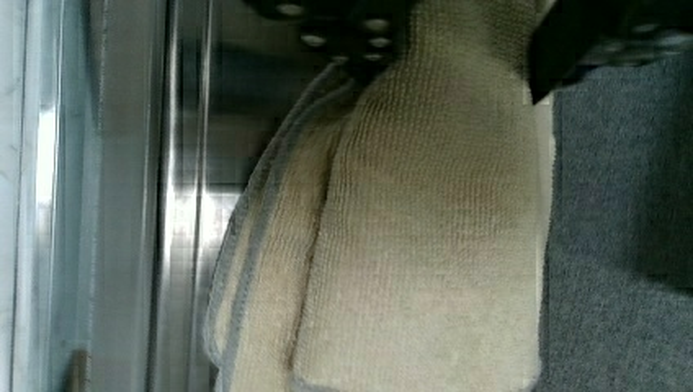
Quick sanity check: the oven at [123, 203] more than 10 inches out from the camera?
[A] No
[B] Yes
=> A
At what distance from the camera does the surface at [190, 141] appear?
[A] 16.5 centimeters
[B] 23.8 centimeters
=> A
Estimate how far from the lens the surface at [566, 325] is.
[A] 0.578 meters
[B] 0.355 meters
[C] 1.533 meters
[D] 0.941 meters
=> B
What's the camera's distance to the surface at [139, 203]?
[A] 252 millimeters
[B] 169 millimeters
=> B
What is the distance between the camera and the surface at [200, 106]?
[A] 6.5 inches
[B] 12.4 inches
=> A
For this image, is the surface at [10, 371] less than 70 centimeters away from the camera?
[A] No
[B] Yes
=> B
